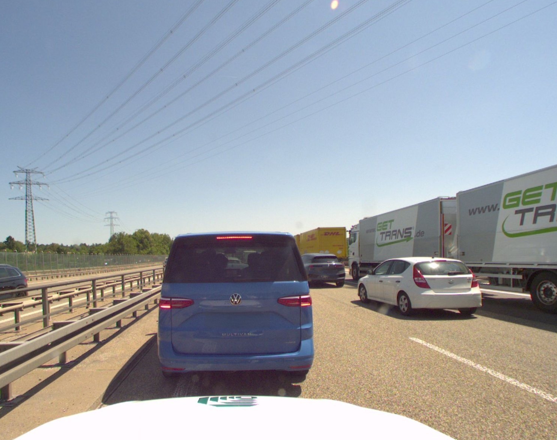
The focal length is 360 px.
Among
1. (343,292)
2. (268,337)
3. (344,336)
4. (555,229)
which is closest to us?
(268,337)

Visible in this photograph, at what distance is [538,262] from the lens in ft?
34.4

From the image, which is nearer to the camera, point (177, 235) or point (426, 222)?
point (177, 235)

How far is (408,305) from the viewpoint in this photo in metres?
9.45

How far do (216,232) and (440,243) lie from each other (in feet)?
39.0

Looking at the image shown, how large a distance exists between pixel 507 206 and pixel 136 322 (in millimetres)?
10648

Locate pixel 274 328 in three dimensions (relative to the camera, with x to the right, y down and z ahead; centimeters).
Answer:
(-6, 122, 407)

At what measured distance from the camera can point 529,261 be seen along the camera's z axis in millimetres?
10750

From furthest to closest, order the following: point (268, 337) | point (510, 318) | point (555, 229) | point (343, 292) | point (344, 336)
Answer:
point (343, 292) → point (555, 229) → point (510, 318) → point (344, 336) → point (268, 337)

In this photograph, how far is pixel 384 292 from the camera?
35.6 feet

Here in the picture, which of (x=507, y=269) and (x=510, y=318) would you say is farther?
(x=507, y=269)

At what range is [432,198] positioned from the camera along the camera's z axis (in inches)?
603

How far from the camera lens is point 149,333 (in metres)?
6.58

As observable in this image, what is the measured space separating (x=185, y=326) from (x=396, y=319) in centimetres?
628

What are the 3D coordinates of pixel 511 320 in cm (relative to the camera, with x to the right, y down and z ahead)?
(521, 231, 906)

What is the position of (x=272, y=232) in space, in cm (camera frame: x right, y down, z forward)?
(-10, 15, 431)

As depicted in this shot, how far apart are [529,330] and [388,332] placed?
2814 millimetres

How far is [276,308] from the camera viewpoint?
409 cm

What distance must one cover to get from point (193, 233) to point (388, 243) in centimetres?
1565

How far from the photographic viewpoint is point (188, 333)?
397 cm

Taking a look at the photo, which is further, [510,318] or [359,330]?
[510,318]

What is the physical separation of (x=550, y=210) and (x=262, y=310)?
30.0 feet

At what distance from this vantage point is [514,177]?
11.4 m
